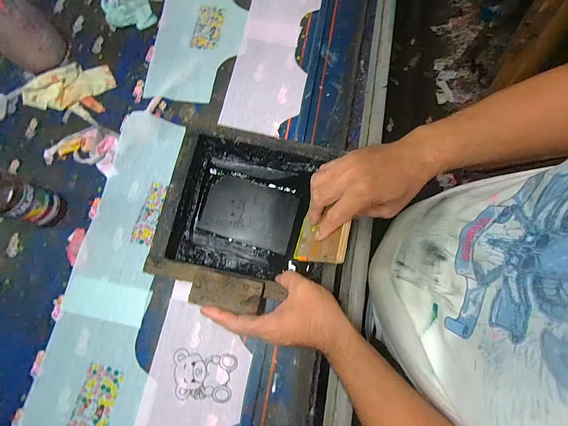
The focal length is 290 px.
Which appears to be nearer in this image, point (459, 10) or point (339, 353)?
point (339, 353)

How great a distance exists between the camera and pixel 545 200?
245 mm

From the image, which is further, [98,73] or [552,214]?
[98,73]

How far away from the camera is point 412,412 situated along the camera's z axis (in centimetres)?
31.9

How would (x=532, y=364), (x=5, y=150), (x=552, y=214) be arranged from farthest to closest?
(x=5, y=150)
(x=552, y=214)
(x=532, y=364)

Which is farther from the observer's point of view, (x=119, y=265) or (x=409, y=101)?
(x=409, y=101)

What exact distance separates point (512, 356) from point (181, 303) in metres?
0.385

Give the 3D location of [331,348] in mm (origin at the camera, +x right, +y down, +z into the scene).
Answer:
(55, 158, 336)

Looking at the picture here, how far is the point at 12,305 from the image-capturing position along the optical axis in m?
0.428

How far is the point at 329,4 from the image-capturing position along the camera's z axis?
1.943ft

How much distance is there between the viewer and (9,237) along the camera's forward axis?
1.479 feet

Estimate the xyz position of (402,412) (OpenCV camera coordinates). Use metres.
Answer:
(0.129, 0.217, 0.313)

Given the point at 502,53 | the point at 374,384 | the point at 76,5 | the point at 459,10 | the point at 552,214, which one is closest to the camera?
the point at 552,214

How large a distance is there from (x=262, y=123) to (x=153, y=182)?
0.211 metres

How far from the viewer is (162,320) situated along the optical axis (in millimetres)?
428

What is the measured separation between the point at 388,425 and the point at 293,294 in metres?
0.170

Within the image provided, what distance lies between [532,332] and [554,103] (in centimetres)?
24.3

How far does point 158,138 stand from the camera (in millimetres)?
475

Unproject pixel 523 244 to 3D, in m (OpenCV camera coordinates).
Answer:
(0.206, 0.027, 0.247)

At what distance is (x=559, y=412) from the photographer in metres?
0.181

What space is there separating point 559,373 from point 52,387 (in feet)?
1.841

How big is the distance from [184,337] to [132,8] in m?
0.588

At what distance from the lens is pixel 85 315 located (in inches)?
16.48
